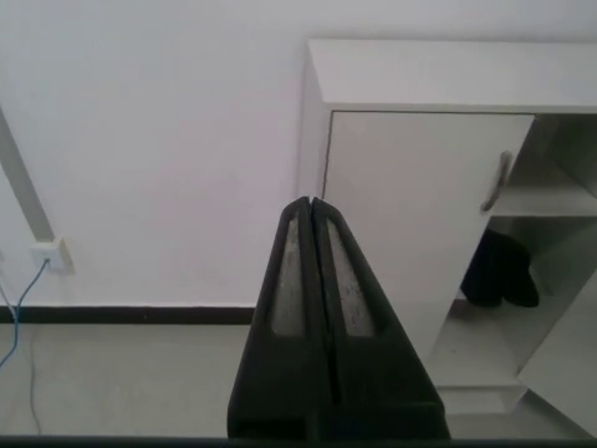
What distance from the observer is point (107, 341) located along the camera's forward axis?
3.622 feet

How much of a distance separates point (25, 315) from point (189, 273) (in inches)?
19.93

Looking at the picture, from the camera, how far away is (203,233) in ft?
3.164

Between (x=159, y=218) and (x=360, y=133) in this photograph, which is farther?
(x=159, y=218)

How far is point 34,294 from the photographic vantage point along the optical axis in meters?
1.063

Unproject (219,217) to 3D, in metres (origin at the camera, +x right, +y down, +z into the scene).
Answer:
(-0.184, -0.016, 0.937)

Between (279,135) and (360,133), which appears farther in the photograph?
(279,135)

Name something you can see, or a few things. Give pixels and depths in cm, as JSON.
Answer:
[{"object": "door", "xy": [409, 224], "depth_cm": 60.6}, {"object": "shelf", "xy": [554, 204], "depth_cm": 73.5}]

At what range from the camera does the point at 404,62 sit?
1.969 ft

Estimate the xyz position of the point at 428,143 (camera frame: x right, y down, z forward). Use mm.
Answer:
(162, -100, 521)

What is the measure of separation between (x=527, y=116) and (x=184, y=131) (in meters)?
0.583

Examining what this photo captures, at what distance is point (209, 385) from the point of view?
1042 mm

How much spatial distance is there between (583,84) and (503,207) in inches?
8.50

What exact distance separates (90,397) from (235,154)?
2.368ft

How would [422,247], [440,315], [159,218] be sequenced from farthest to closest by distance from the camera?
[159,218] > [440,315] > [422,247]

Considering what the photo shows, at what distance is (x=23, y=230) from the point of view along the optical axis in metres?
0.924

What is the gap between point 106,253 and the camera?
985 millimetres

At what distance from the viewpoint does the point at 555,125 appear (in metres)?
0.854
